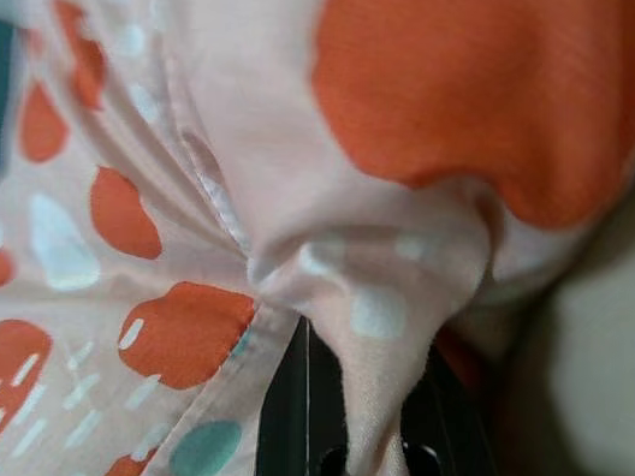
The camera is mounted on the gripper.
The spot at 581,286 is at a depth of 7.9cm.
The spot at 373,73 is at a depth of 6.1cm.
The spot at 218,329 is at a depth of 10.5cm.
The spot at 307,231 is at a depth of 6.7cm.
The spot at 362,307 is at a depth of 6.6cm.
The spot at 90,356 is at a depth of 11.8cm.
